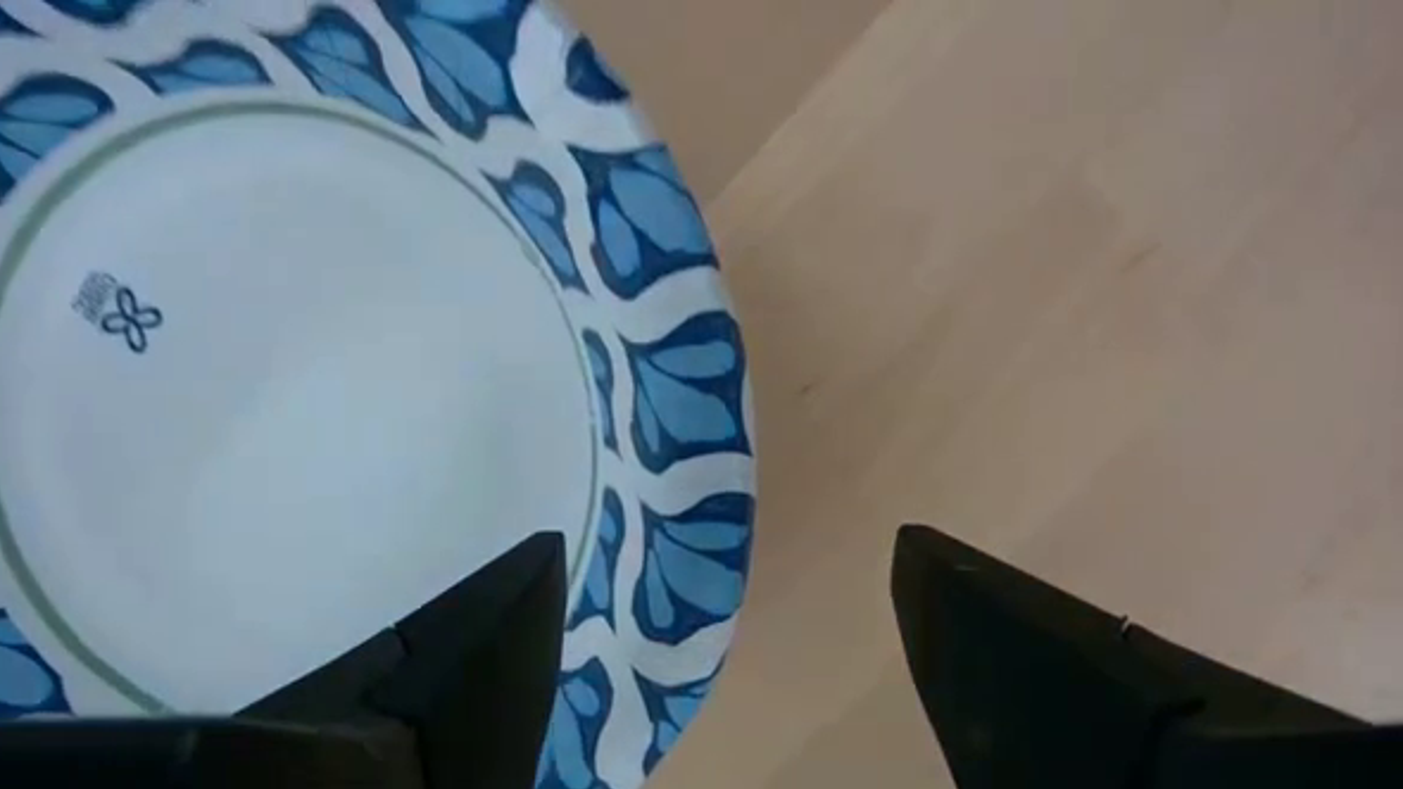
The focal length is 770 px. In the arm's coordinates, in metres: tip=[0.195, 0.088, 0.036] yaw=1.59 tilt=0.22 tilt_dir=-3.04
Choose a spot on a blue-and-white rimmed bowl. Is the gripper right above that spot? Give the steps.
Blue-and-white rimmed bowl: at (312, 333)
Where the gripper would land: (724, 557)
Error right in the picture ≈ -0.078 m
Error up in the picture ≈ 0.034 m
Picture right, in the arm's axes = (cos(yaw), sin(yaw)) = (cos(1.59), sin(1.59)) = (-0.019, 1.000)
Picture up, in the arm's axes = (-sin(yaw), cos(yaw)) = (-1.000, -0.019)
Move = error right × picture right + error up × picture up = -0.078 × (-0.019, 1.000) + 0.034 × (-1.000, -0.019) = (-0.033, -0.079) m
Target = tip + move = (0.195, 0.088) + (-0.033, -0.079) = (0.162, 0.009) m
Distance to move = √((-0.033)² + (-0.079)²) = 0.086 m
Lined up (within 0.02 m)? 0.086 ≥ 0.02, so no
